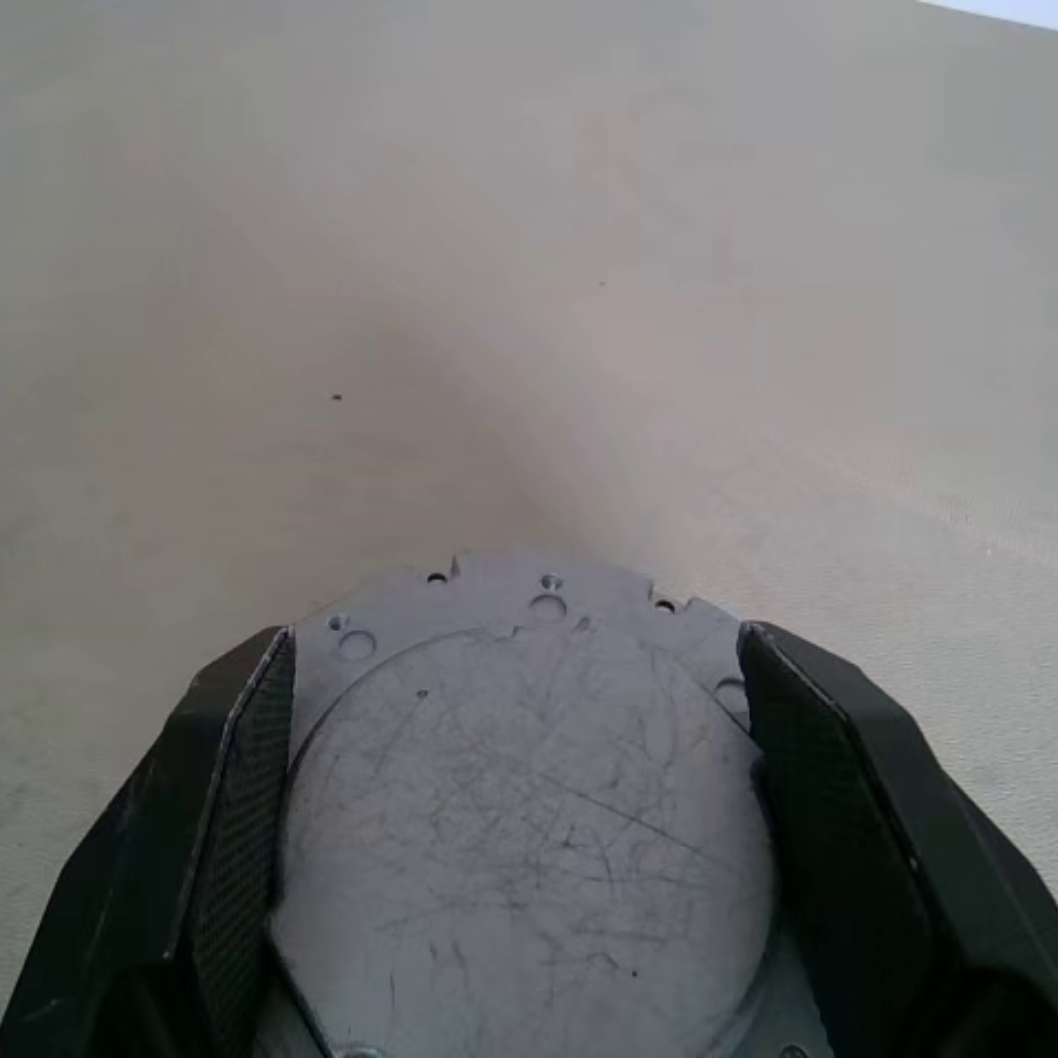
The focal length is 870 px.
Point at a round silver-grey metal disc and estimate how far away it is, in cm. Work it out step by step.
Location: (530, 865)
Edges: (289, 805), (757, 805)
Span in pixels = 757 - 289 = 468 px
Actual span ≈ 4.8 cm
Distance = focal length × actual span / span in pixels = 870 × 4.8 / 468 = 8.9 cm
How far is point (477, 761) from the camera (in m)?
0.091
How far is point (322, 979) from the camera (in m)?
0.077
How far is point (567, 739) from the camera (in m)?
0.092
